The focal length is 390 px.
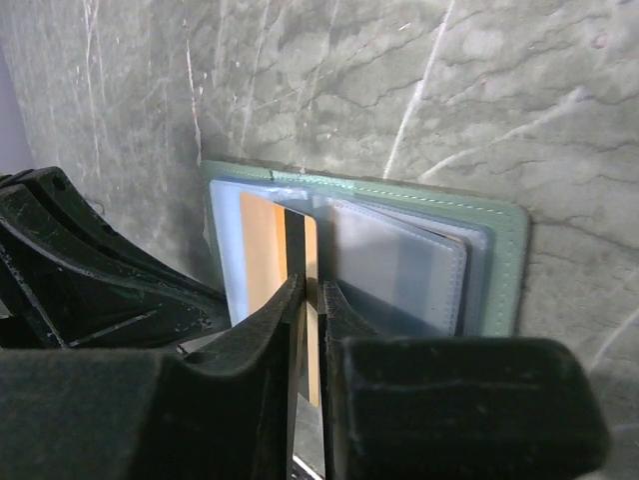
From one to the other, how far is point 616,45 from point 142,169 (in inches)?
10.84

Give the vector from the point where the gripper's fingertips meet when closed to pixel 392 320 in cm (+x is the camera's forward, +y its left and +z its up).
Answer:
(-0.8, -2.7, -1.3)

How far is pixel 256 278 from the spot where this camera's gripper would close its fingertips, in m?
0.053

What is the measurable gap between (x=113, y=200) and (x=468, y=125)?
0.330 m

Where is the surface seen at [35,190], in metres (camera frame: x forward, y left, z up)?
(0.181, 0.136, 0.022)

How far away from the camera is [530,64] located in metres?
0.091

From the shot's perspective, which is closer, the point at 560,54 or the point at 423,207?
the point at 560,54

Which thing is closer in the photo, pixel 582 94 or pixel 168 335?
pixel 582 94

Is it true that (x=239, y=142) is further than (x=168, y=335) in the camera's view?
No

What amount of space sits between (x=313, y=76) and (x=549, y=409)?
13.3cm

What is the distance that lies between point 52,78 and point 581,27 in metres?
0.458

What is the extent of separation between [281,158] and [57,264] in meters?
0.116

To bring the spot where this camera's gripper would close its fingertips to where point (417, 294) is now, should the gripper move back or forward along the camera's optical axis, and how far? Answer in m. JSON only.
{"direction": "back", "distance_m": 0.020}

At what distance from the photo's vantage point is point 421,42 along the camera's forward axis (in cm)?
10.9

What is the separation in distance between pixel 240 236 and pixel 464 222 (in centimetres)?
11.4

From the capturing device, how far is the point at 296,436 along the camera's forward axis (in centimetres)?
21.8

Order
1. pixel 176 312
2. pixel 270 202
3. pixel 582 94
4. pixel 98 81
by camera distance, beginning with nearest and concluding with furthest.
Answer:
pixel 582 94 < pixel 270 202 < pixel 176 312 < pixel 98 81

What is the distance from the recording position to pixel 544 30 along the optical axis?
0.288 feet

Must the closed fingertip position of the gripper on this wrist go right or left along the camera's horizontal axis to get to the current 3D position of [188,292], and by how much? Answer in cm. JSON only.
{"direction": "left", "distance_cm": 6.9}

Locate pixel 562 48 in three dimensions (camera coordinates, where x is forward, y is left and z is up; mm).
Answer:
(86, -52, 42)

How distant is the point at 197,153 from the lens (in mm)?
215

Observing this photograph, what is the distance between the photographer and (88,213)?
200mm

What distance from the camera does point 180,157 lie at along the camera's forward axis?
9.08 inches

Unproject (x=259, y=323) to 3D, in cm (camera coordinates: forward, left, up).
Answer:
(9.7, 1.7, -2.1)

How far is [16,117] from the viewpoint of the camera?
0.556 meters

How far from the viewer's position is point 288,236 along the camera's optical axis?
0.542 feet

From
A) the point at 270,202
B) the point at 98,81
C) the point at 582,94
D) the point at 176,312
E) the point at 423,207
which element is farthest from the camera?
the point at 98,81
